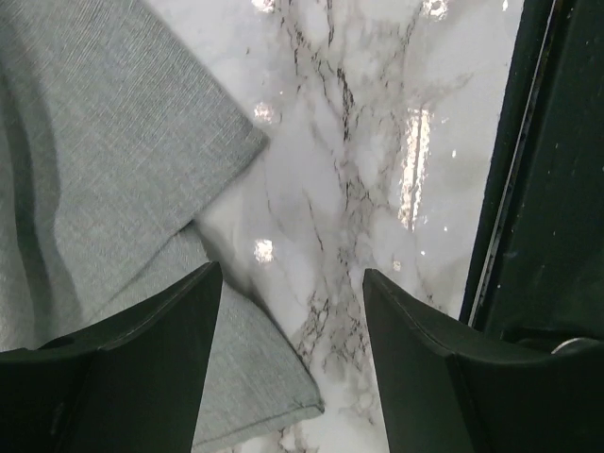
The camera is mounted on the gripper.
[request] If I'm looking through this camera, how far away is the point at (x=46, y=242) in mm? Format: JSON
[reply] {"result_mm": 196}
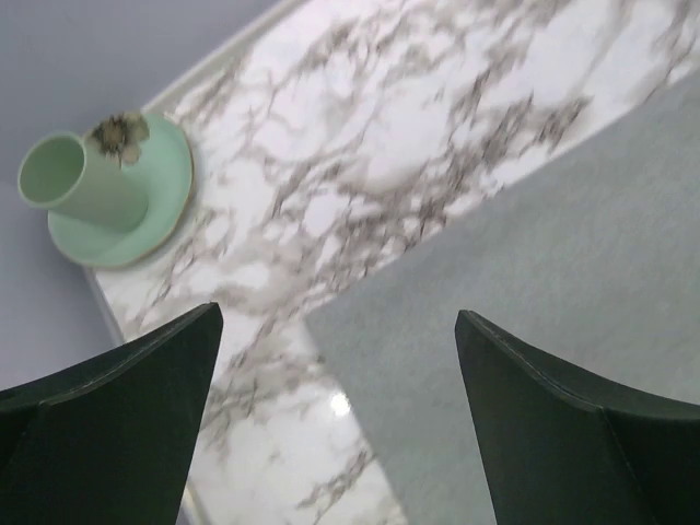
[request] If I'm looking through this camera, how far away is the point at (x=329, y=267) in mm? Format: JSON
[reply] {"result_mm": 443}
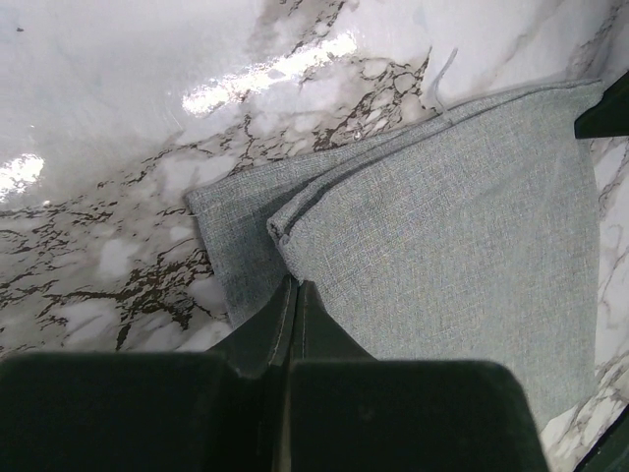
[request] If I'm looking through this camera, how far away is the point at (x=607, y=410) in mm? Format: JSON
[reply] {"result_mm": 391}
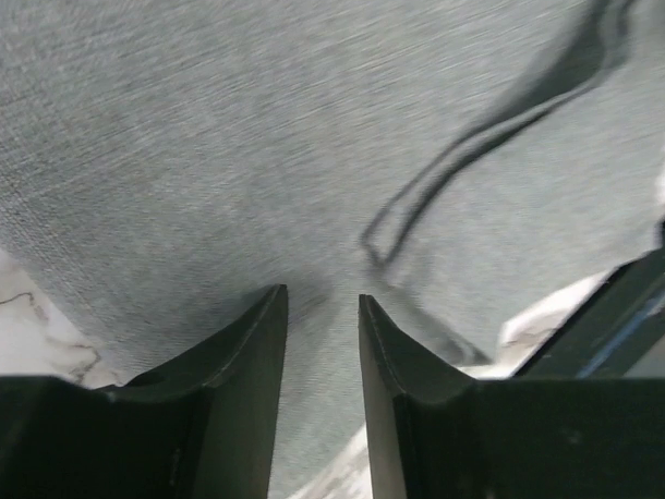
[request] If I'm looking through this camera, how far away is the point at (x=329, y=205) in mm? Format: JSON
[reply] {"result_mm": 149}
